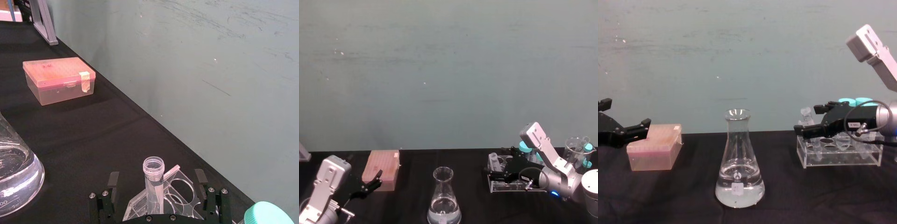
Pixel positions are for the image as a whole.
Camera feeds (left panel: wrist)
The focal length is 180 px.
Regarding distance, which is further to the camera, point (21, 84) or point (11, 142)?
point (21, 84)

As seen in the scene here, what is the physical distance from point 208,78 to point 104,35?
0.647 m

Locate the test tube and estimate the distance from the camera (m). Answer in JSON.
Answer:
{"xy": [153, 179], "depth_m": 0.154}

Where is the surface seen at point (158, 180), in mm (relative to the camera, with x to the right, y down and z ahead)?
(8, 57, 155)

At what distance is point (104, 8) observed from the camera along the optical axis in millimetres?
921

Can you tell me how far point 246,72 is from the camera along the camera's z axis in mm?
558

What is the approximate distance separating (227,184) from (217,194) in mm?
216

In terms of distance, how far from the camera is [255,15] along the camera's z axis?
499mm

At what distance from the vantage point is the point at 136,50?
0.860 m

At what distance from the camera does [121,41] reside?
3.003ft

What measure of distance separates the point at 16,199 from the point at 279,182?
0.705 meters

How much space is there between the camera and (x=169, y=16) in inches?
26.92

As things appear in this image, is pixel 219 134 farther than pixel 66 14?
No

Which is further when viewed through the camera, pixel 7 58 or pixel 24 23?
pixel 24 23

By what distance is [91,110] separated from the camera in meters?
0.380

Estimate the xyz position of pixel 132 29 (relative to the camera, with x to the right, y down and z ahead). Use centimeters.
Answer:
(-7.5, -38.0, 83.5)

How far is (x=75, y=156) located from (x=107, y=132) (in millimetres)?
75

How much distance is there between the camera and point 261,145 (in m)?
0.597
